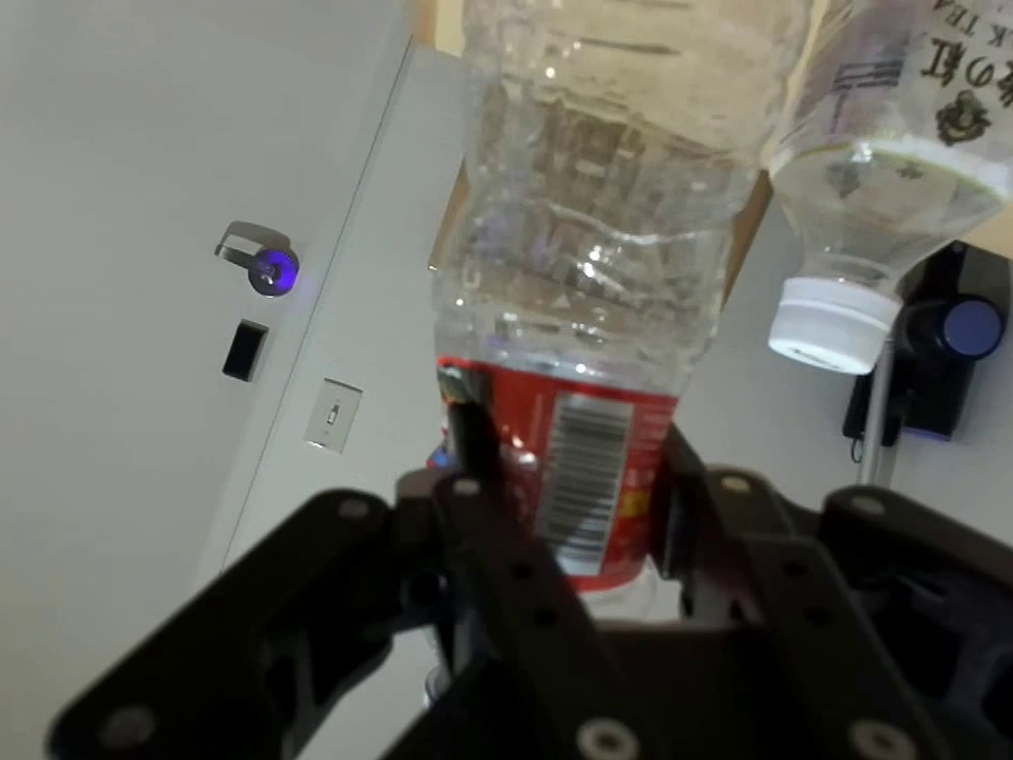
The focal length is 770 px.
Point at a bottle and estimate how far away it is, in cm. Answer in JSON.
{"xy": [906, 151], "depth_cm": 20.9}
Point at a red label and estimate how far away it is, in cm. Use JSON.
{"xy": [583, 431], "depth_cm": 14.3}
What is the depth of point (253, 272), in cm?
144.5
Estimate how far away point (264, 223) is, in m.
1.465
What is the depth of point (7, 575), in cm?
147.7
